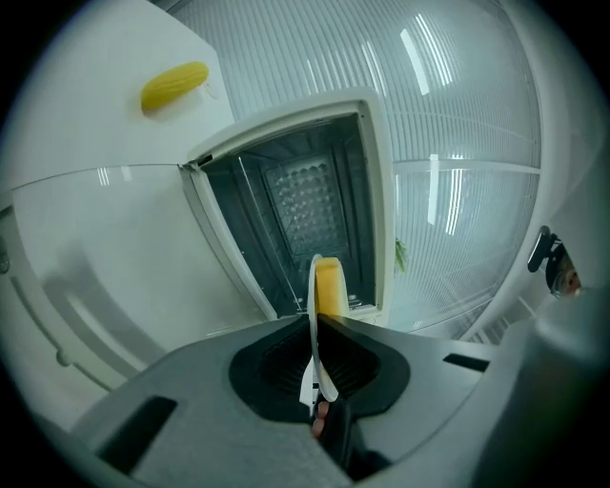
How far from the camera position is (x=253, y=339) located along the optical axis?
0.213 ft

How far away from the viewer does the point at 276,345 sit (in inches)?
2.50

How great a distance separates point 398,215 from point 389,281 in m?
0.34

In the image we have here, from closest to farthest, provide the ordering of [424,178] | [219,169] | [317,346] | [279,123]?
[317,346] → [279,123] → [219,169] → [424,178]

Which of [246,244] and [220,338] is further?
[246,244]

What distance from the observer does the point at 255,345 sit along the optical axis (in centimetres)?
6.0

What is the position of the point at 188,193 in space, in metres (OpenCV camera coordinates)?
(-0.175, -0.075, 0.165)

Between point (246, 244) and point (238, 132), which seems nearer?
point (238, 132)

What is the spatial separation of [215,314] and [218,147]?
238mm

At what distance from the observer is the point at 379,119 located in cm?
12.1

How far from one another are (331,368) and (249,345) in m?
0.06

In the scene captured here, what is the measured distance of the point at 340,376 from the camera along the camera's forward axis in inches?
2.88

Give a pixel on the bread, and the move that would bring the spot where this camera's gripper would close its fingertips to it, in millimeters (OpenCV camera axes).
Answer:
[330,285], offset (10, -19, 7)

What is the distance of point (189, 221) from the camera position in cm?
16.9

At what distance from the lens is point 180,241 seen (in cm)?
15.0

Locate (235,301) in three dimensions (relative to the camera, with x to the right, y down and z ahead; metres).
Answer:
(-0.135, 0.106, 0.238)

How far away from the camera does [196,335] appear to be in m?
0.14

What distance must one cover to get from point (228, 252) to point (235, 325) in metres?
0.13

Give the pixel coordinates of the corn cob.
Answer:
(175, 84)
